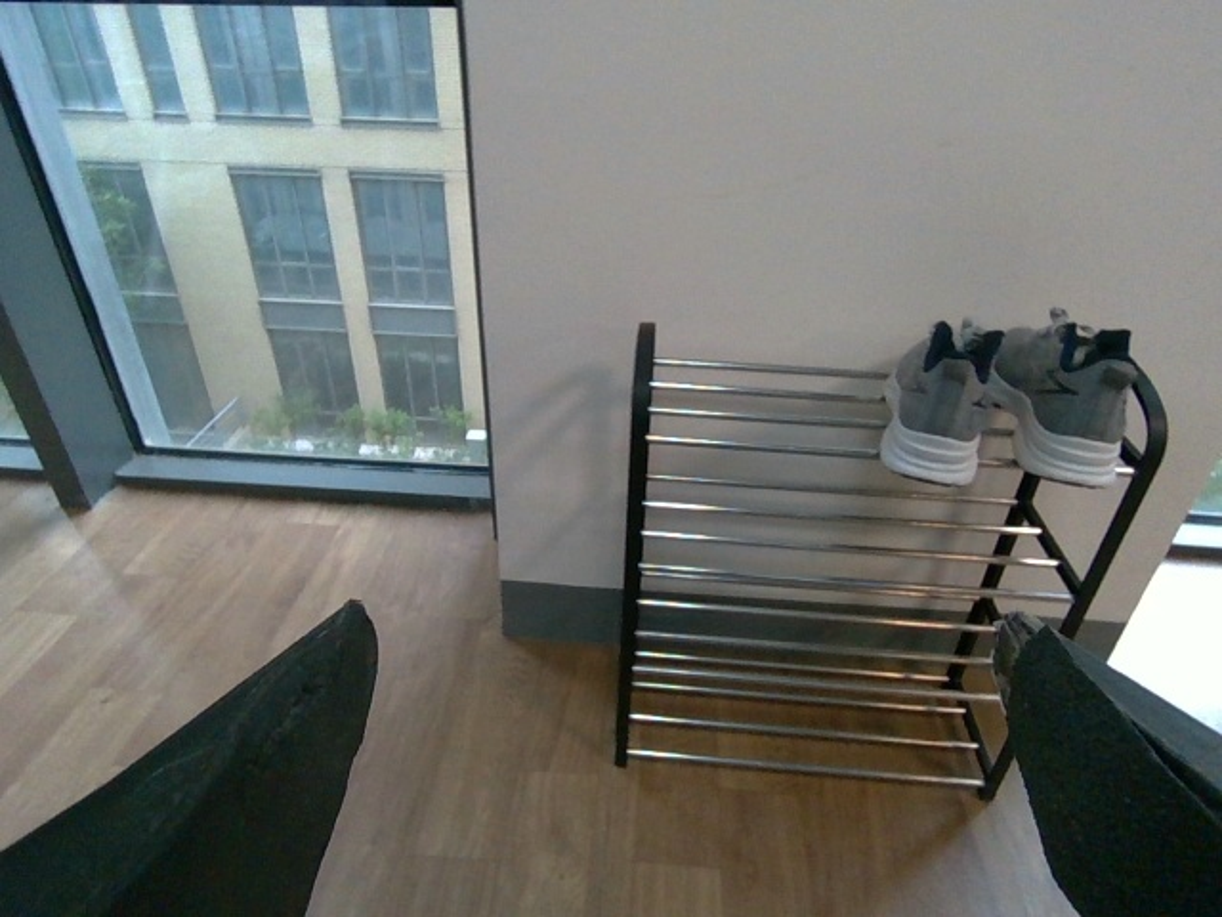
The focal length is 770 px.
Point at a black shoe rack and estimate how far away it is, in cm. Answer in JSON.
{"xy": [799, 667], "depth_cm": 101.6}
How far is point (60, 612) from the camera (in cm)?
124.0
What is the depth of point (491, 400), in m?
0.879
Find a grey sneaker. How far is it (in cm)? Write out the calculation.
Location: (1062, 377)
Endpoints: (1041, 474), (1074, 323)
Span in the image = √((1074 - 1041)² + (474 - 323)²) = 155 px
True span ≈ 12.1 cm
Distance from the camera = focal length × true span / span in the image = 770 × 12.1 / 155 = 60.1 cm
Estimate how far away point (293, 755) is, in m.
0.078
